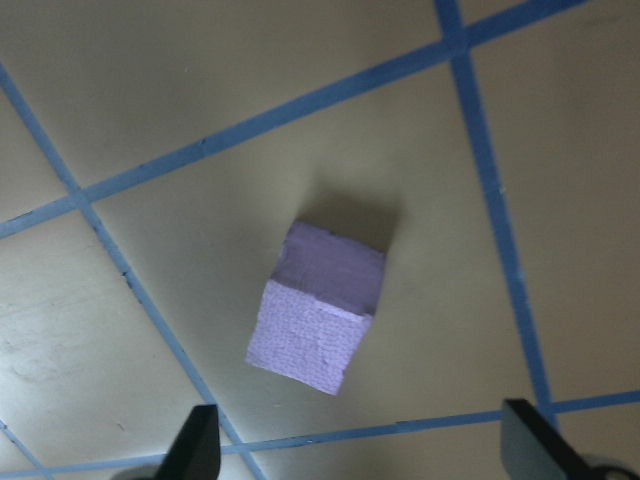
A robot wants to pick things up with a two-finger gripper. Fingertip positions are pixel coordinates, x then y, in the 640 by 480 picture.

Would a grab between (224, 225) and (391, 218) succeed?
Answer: No

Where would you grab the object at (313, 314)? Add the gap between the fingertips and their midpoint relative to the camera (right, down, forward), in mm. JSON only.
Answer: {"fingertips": [[252, 280], [378, 327]], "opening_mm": 74, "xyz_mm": [-5, 35, 255]}

